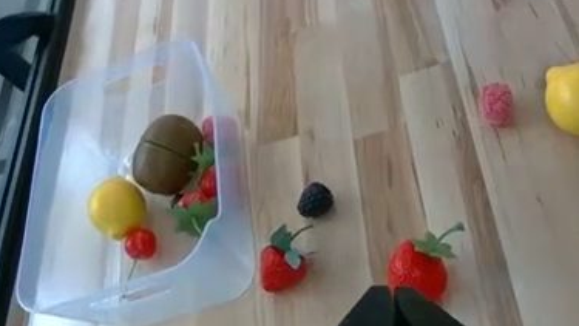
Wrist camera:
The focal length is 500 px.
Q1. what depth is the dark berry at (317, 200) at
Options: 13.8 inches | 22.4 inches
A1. 13.8 inches

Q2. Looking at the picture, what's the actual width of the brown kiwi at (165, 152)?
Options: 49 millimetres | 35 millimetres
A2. 49 millimetres

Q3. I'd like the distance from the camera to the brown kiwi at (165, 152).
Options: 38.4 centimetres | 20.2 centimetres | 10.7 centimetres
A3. 38.4 centimetres

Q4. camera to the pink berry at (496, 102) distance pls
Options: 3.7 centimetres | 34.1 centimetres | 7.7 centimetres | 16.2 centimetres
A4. 34.1 centimetres

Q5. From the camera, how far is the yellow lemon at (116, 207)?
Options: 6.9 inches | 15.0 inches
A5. 15.0 inches

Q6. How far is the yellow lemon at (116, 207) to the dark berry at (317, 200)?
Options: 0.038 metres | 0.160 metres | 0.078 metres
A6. 0.160 metres

